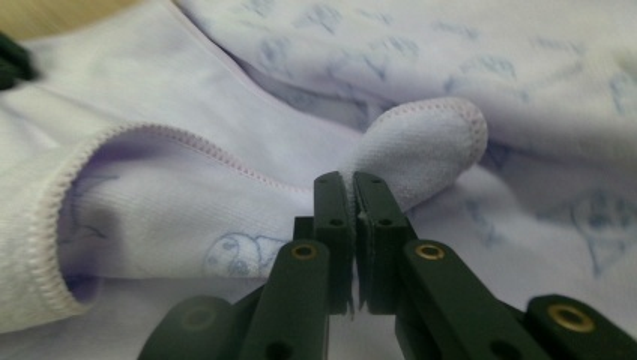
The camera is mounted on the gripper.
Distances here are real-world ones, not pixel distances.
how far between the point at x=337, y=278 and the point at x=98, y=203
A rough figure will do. ~83 mm
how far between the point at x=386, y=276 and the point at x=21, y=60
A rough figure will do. ~316 mm
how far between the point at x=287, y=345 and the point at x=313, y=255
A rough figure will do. ~24 mm
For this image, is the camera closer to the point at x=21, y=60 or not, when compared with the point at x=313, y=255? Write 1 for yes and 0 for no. 0
